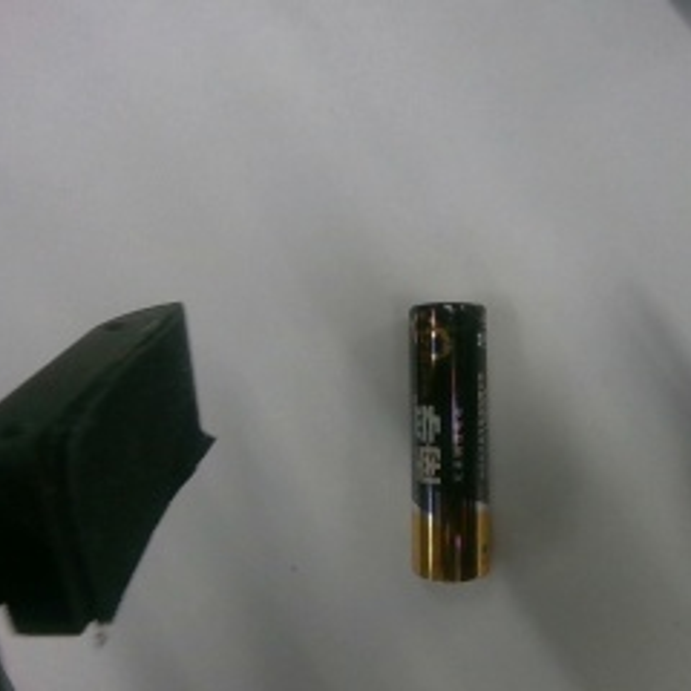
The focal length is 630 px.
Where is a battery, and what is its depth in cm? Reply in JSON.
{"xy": [450, 488], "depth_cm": 10.9}
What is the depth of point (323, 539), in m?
0.12
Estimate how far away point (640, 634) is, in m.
0.12
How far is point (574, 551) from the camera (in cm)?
11.7
